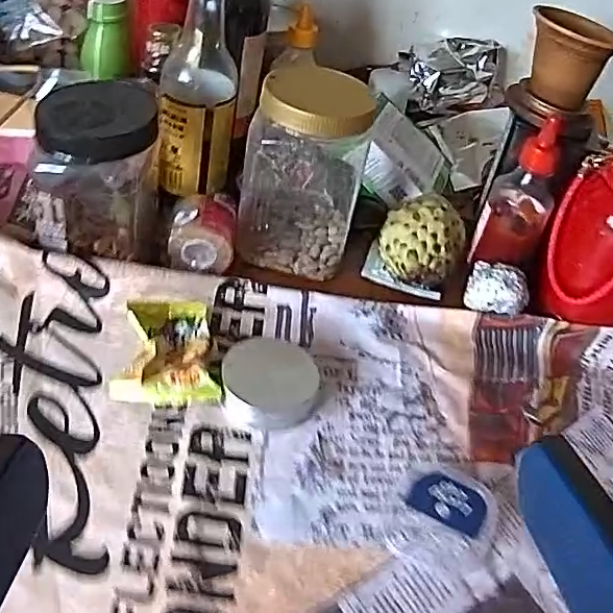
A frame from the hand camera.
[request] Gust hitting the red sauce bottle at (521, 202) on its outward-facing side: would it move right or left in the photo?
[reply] left
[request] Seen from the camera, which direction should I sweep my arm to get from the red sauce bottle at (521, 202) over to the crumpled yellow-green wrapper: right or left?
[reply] left
